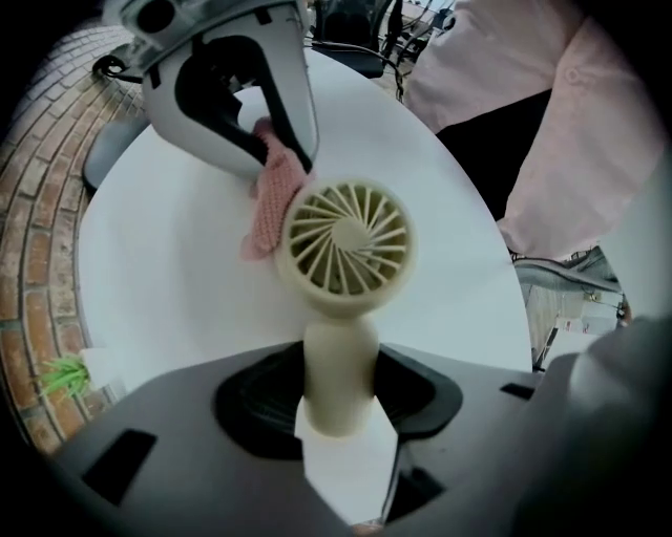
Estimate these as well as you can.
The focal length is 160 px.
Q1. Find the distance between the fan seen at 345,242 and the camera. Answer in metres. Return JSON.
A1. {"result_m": 0.071}

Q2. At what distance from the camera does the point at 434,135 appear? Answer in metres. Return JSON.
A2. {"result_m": 0.130}

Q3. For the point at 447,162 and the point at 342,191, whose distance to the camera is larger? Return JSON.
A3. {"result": "point at 447,162"}

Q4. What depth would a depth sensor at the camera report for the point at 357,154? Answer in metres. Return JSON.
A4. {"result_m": 0.120}

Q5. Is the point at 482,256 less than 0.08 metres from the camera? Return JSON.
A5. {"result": false}

